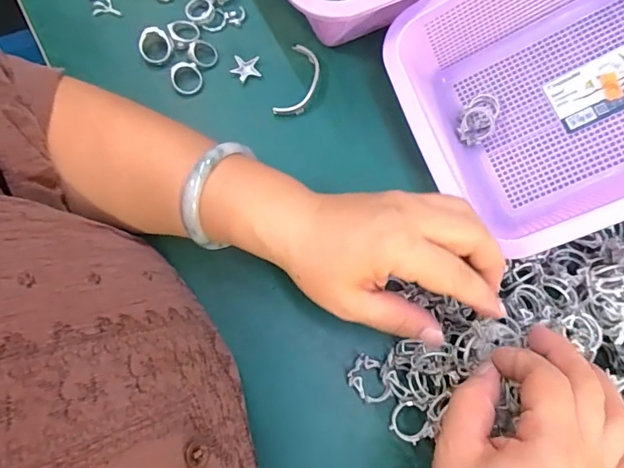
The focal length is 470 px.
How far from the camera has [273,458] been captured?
322 mm

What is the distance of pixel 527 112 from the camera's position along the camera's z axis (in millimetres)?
345

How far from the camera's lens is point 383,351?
320mm

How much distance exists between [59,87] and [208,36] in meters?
0.137

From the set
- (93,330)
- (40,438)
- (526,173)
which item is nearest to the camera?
(40,438)

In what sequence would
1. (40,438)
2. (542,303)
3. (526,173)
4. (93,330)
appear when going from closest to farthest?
(40,438), (93,330), (542,303), (526,173)

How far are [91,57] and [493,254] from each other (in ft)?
1.111

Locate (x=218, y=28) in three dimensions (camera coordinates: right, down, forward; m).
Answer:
(-0.076, -0.172, 0.386)

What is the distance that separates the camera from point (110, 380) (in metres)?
0.213

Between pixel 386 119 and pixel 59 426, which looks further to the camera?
pixel 386 119

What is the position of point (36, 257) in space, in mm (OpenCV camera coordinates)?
(-118, 9, 215)

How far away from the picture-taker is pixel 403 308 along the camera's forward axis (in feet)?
0.832

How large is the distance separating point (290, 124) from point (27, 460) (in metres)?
0.264

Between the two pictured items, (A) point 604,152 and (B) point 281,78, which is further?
(B) point 281,78

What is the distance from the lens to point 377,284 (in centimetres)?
25.3

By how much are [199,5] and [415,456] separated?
37.6 centimetres

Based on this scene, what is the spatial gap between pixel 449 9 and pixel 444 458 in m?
0.286

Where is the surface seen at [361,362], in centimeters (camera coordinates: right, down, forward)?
(3.4, 8.3, 31.1)

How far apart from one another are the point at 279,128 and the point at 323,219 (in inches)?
5.45

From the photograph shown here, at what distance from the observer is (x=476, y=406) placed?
0.752 feet

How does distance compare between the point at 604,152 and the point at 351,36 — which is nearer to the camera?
the point at 604,152

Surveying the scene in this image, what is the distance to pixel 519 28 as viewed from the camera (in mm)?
346

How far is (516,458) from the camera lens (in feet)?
0.646
